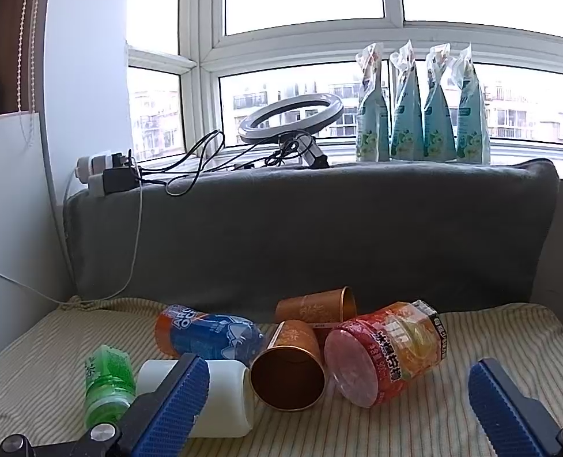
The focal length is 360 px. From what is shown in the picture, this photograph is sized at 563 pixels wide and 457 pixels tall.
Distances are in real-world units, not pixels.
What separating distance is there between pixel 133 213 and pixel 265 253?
236 millimetres

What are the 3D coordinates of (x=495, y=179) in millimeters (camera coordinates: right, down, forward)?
(280, -72, 408)

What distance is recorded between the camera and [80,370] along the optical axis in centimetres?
39.7

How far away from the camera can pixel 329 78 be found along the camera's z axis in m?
1.190

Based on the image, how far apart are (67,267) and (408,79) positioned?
2.515ft

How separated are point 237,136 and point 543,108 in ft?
3.778

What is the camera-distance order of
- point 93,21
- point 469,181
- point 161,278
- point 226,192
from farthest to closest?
1. point 93,21
2. point 161,278
3. point 226,192
4. point 469,181

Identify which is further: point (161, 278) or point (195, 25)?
point (195, 25)

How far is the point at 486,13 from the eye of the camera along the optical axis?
953mm

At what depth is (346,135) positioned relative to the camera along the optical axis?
3.773ft

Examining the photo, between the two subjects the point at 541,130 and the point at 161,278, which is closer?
the point at 161,278

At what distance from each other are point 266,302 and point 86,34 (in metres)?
0.739

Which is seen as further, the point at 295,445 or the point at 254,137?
the point at 254,137

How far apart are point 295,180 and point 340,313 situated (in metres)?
0.201

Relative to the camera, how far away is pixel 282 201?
49.2 cm

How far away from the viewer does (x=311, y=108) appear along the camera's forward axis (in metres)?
0.866

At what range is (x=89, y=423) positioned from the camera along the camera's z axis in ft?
0.790

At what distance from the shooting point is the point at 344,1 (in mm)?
1068

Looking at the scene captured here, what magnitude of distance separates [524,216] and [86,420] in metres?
0.559

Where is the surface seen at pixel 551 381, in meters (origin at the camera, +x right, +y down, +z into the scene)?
(0.266, 0.149, 0.253)

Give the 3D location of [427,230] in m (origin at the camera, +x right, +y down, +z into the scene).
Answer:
(0.195, 0.000, 0.449)

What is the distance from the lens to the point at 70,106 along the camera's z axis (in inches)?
25.66

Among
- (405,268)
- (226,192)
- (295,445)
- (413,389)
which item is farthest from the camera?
(226,192)
